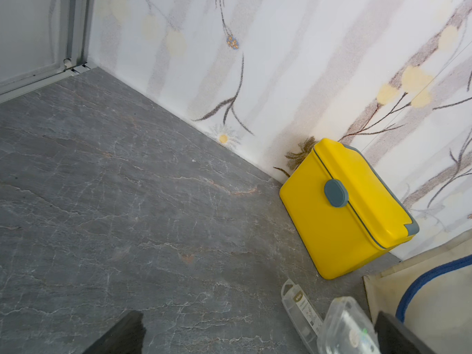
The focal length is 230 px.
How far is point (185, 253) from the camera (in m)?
0.300
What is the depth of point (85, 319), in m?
0.207
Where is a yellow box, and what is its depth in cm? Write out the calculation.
Position in the image: (351, 220)
Edge pixels: (313, 149), (374, 258)
Span in the image = √((374 - 313)² + (258 - 149)²) = 125 px
Actual span ≈ 20.3 cm
Depth = focal length × actual span / span in the image = 230 × 20.3 / 125 = 37.4 cm
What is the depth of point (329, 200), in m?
0.397
